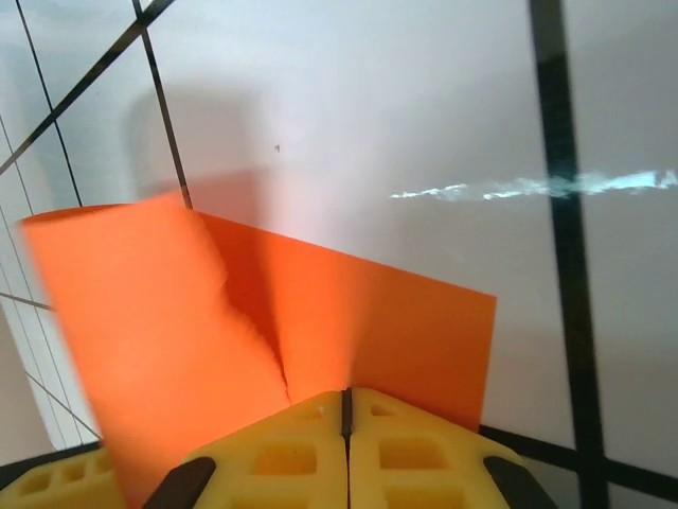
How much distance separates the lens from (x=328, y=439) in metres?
0.069

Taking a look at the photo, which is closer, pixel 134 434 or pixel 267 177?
pixel 267 177

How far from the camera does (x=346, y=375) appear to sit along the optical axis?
0.095m

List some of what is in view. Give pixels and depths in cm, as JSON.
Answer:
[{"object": "paper", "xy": [370, 319], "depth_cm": 8.5}]

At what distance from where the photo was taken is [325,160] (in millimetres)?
81

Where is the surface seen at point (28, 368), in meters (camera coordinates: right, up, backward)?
(-0.359, -0.126, -0.478)

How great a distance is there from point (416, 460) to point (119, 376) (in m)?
0.089

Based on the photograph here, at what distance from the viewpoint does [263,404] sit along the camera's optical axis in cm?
11.8

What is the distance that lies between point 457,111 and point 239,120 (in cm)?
5.4

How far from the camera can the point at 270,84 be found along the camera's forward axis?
0.086 meters

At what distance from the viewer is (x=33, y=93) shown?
19.3cm

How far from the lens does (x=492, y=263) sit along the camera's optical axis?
0.064 meters

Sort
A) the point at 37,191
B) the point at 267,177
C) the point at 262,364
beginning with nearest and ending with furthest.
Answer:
the point at 267,177, the point at 262,364, the point at 37,191

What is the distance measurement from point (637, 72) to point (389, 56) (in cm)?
3.4

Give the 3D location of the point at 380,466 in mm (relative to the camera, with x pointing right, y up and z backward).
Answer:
(6, -31, -62)

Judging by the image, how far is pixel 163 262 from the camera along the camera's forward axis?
0.377ft

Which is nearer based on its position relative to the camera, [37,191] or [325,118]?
[325,118]

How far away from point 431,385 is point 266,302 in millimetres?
48
